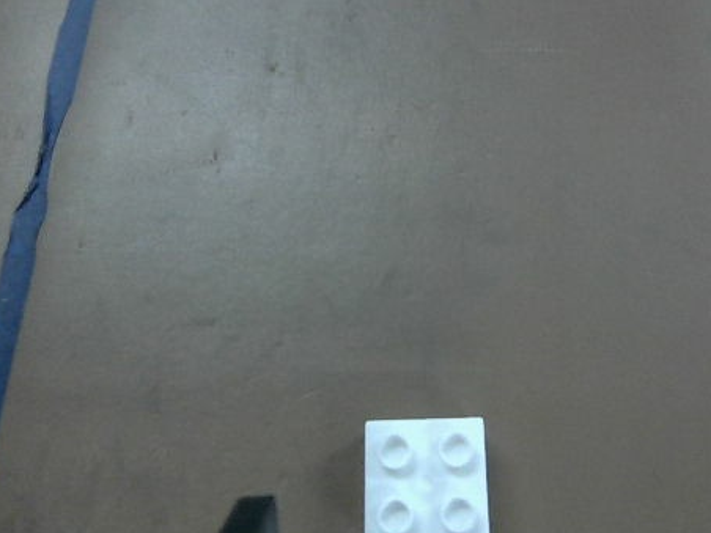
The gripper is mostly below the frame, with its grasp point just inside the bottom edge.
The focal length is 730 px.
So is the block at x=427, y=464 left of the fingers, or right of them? Left
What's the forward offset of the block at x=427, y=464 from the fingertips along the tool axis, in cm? Roughly 2.9 centimetres
